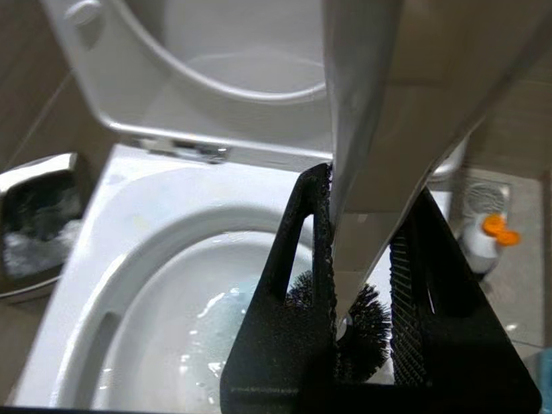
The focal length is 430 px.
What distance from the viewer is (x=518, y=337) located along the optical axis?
2.450 feet

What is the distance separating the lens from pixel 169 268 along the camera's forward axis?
0.540m

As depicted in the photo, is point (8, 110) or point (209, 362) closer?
point (209, 362)

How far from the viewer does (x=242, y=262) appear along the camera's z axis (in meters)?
0.568

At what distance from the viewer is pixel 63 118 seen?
0.848 meters

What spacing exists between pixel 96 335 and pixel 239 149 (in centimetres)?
25.0

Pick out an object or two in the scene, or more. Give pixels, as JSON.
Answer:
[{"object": "handle", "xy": [360, 95]}]

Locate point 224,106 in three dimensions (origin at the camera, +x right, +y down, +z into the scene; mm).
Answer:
(-51, -100, 436)

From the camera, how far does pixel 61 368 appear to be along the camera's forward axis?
1.423 ft

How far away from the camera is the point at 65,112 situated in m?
0.852

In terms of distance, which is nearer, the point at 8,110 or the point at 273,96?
the point at 273,96

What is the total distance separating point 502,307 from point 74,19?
0.799 meters

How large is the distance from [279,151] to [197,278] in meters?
0.205

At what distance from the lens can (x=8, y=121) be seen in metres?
0.744

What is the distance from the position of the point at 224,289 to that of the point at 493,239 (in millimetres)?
385

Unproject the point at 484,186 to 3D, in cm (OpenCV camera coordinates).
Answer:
(45.1, -4.5, 89.6)

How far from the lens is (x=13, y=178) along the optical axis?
717mm

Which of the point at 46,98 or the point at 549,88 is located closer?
the point at 549,88
